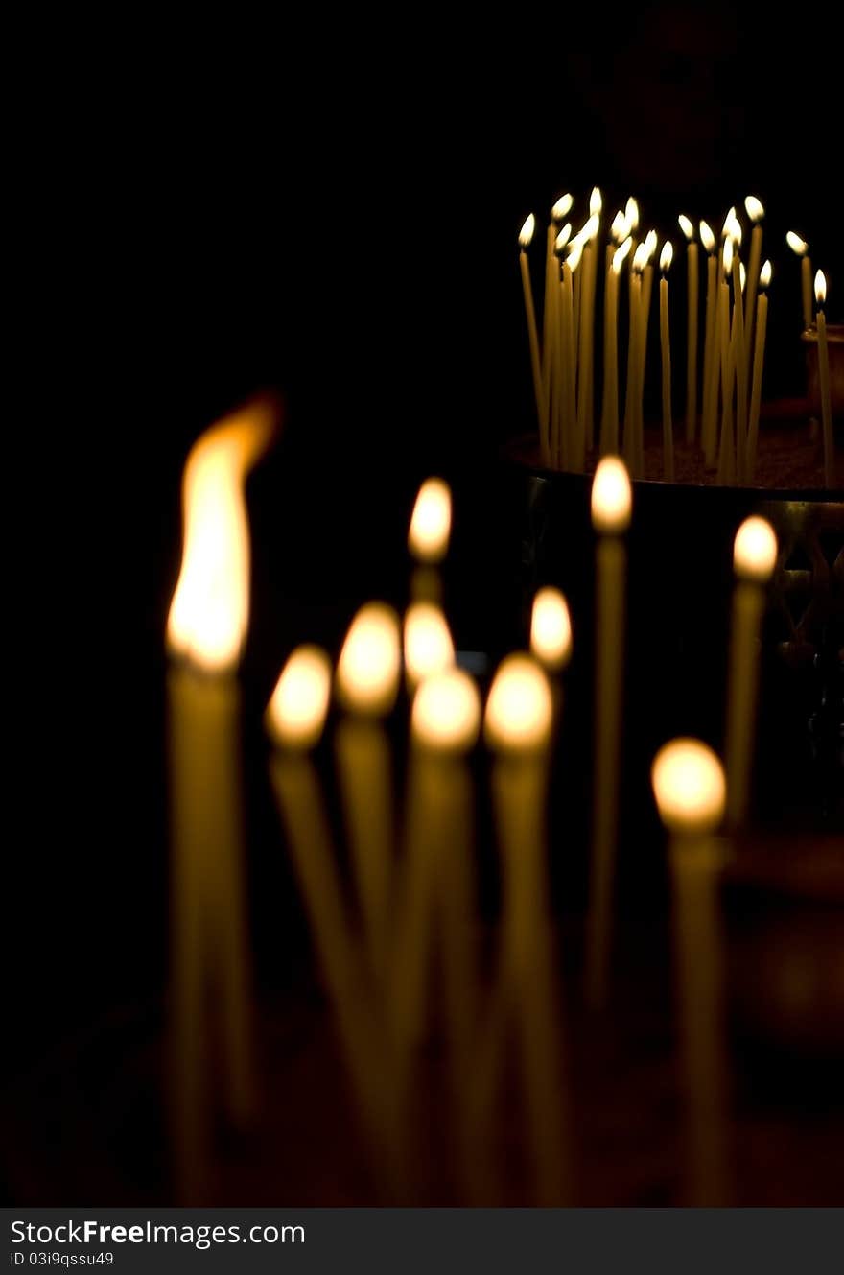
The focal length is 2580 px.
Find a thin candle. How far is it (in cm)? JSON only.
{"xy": [744, 657], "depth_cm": 83.8}
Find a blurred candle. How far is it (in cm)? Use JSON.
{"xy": [606, 709], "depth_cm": 81.5}
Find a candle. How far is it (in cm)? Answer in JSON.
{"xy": [212, 784], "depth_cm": 68.3}
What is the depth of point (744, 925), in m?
0.761
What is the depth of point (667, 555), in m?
0.894
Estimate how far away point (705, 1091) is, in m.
0.633
